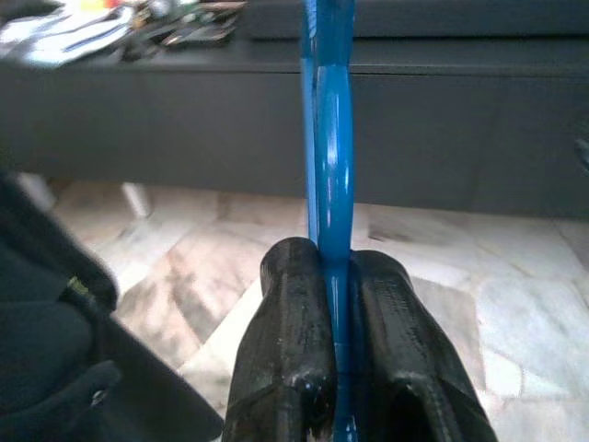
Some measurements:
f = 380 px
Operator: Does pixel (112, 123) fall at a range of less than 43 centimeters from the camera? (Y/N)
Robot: N
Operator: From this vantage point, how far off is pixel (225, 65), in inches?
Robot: 31.2
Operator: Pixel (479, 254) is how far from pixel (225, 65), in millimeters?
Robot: 847
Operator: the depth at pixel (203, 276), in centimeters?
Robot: 110.6
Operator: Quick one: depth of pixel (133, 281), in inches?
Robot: 43.7
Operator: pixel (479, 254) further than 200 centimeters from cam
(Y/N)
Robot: N
